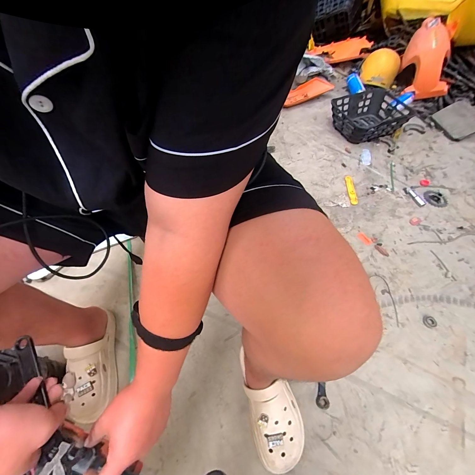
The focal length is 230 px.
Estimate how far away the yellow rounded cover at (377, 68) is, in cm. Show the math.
Opposite edges: (360, 68), (399, 68)
Real size ≈ 21.1 cm
Apparent size = 399 - 360 = 39 px
Depth = focal length × real size / apparent size = 230 × 21.1 / 39 = 124.4 cm
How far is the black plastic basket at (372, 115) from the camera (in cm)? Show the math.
Opposite edges: (335, 129), (407, 105)
Real size ≈ 36.6 cm
Apparent size = √((407 - 335)² + (129 - 105)²) = 76 px
Depth = focal length × real size / apparent size = 230 × 36.6 / 76 = 110.8 cm
